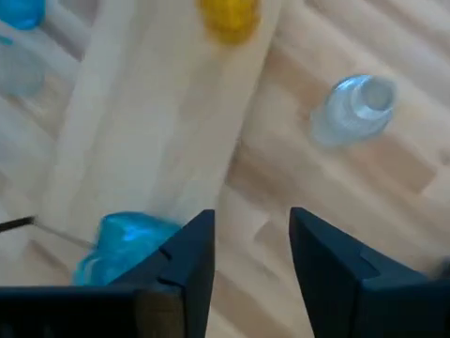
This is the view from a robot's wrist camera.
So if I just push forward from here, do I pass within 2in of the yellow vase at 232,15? no
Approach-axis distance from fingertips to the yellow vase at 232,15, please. The yellow vase at 232,15: 190mm.
